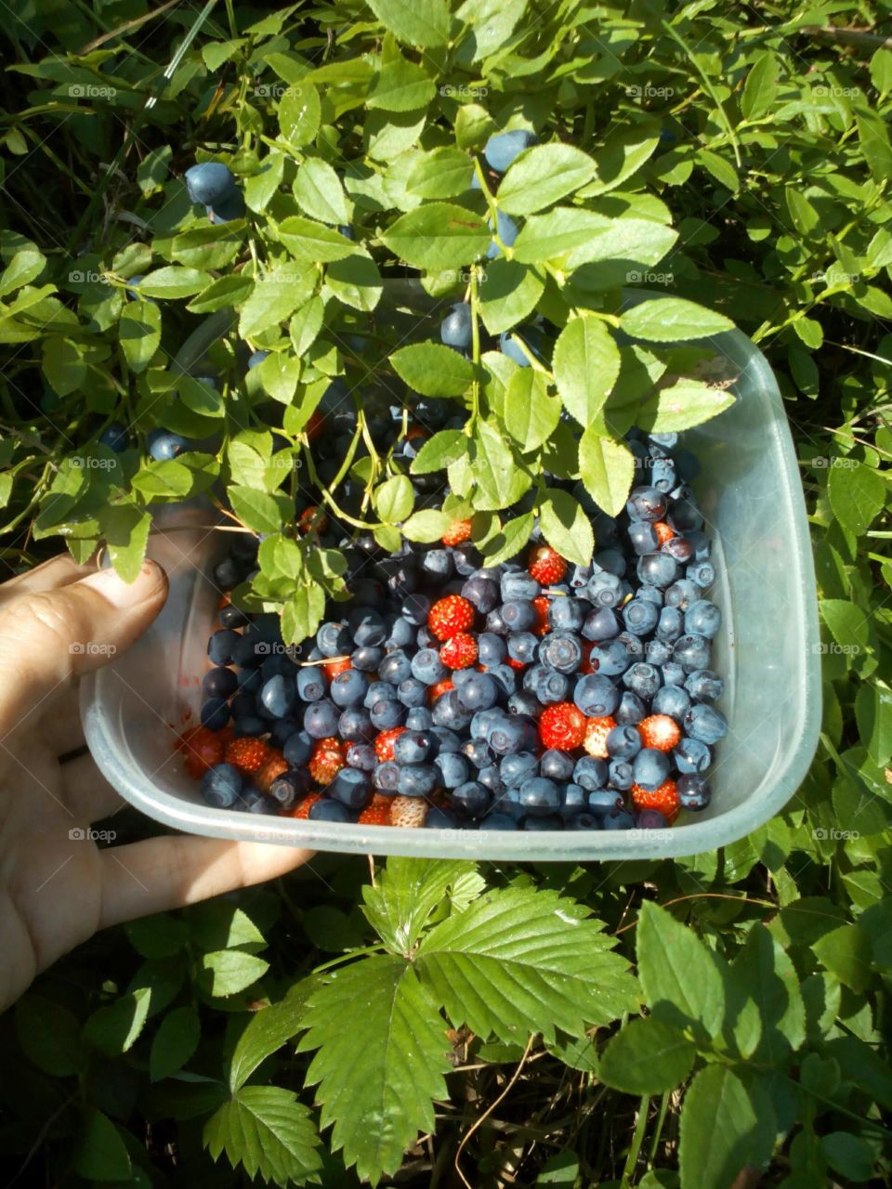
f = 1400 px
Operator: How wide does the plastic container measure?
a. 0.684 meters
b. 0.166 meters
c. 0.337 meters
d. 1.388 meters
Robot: b
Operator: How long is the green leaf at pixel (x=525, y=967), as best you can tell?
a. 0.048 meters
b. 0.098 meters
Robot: a
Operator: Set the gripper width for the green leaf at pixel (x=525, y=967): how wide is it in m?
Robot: 0.033 meters
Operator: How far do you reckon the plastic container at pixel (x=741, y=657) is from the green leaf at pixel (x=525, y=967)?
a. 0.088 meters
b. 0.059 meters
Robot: a
